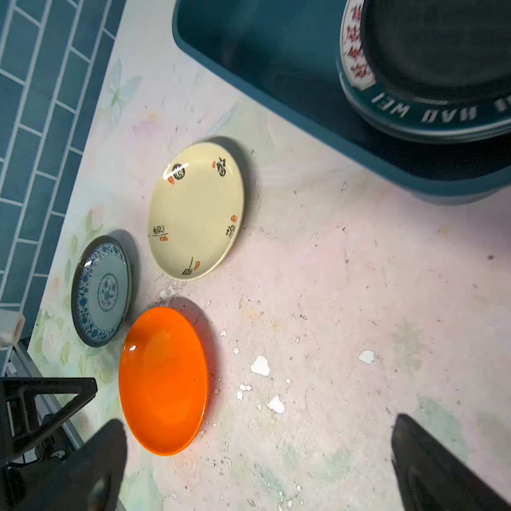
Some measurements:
**Question:** Give the up/down error between the gripper's forward axis and the rimmed plate @ [458, 113], measured in the wrist camera view.
**Answer:** 0.087 meters up.

**Question:** Estimate depth: the floral plate @ [102, 290].
**Answer:** 0.439 meters.

**Question:** tcp to the rimmed plate @ [458, 113] along the approach axis, how far
**Answer:** 0.141 meters.

